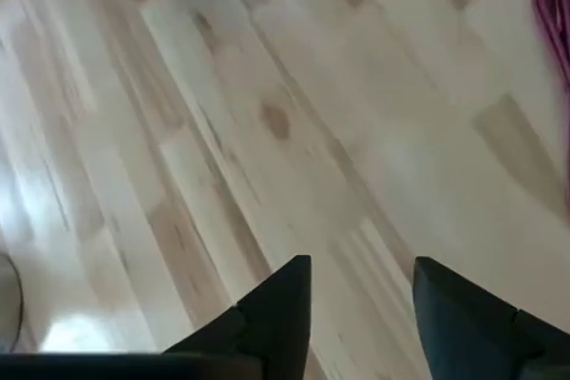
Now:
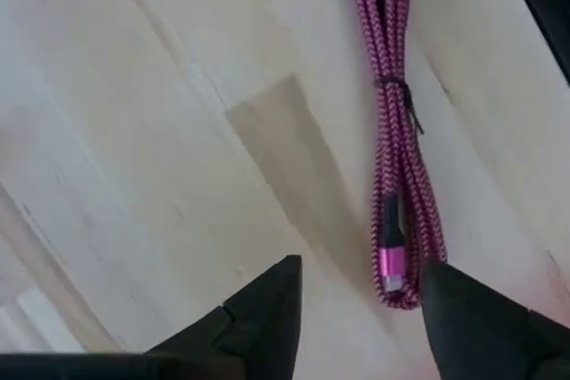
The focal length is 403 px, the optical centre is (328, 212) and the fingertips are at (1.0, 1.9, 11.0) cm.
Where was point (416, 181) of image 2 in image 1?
out of view
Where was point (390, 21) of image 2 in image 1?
out of view
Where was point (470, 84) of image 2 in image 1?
out of view
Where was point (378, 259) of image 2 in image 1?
out of view
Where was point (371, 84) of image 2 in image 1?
[562, 91]
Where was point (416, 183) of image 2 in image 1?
out of view
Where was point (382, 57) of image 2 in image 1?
[567, 69]
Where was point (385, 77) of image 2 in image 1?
out of view
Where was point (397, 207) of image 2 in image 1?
out of view
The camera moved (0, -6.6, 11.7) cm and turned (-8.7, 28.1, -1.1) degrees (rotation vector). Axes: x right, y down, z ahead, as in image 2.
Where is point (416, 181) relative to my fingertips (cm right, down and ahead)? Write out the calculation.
Same point in image 1: out of view, so can't triangulate
Depth ≈ 15.3 cm
Right of the camera = (x - centre x) * depth / focal length = (416 - 328) * 15.3 / 403 = 3.3 cm
Down from the camera = (y - centre y) * depth / focal length = (181 - 212) * 15.3 / 403 = -1.2 cm
From the fingertips = (right, down, depth) - fingertips = (3.3, -1.2, 15.3) - (1.0, 1.9, 11.0) = (2.3, -3.1, 4.3) cm
If I closed now, would that point be between the fingertips? no
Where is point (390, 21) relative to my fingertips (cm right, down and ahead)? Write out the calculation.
Same point in image 1: out of view, so can't triangulate
Depth ≈ 14.8 cm
Right of the camera = (x - centre x) * depth / focal length = (390 - 328) * 14.8 / 403 = 2.3 cm
Down from the camera = (y - centre y) * depth / focal length = (21 - 212) * 14.8 / 403 = -7.0 cm
From the fingertips = (right, down, depth) - fingertips = (2.3, -7.0, 14.8) - (1.0, 1.9, 11.0) = (1.3, -8.9, 3.8) cm
If I closed now, would that point be between the fingertips? no
